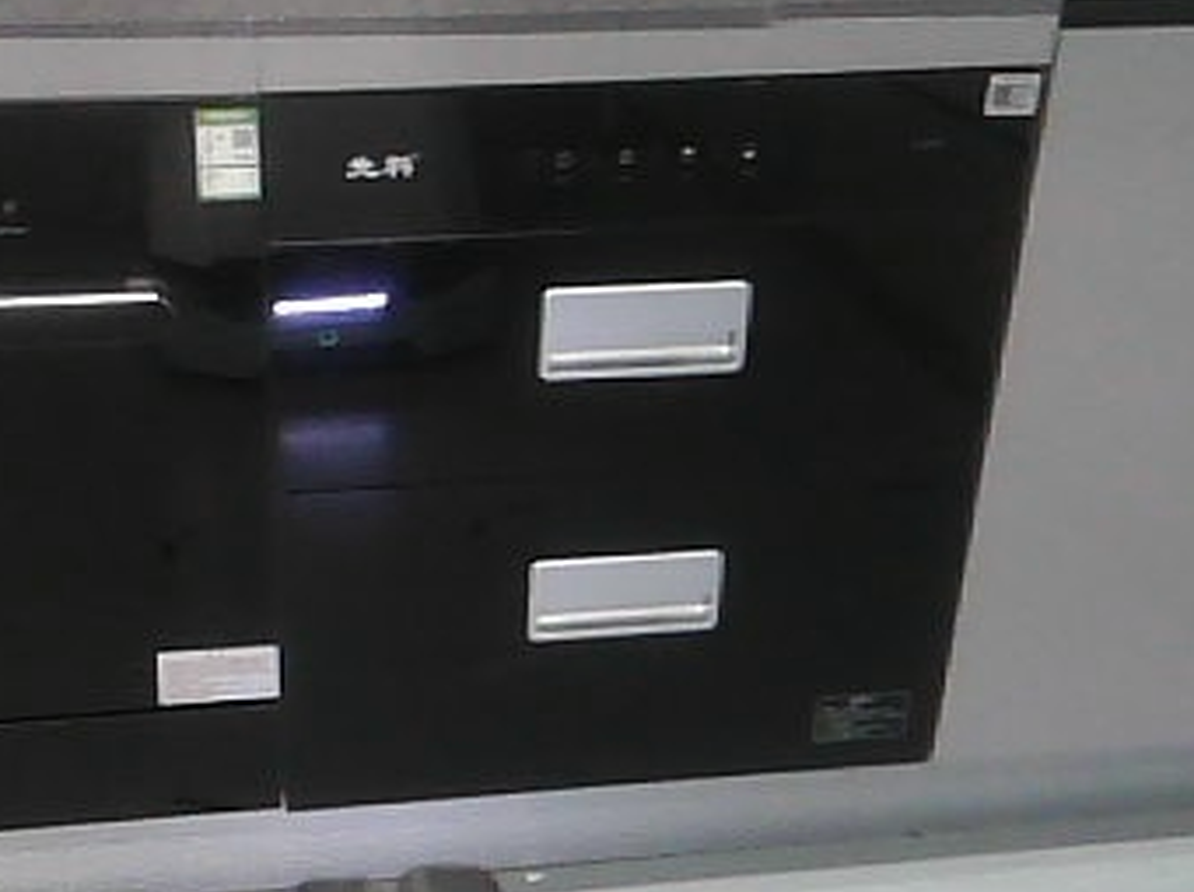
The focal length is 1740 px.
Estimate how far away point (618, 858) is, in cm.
168.0
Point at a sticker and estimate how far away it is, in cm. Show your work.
Location: (208, 673)
Edges: (157, 679), (276, 672)
Size in pixels = sqrt((276 - 157)^2 + (679 - 672)^2) = 119 px
True size: about 10.0 cm
Depth = focal length * true size / size in pixels = 1740 * 10.0 / 119 = 146.2 cm
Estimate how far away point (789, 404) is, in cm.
137.5
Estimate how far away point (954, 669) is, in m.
1.523
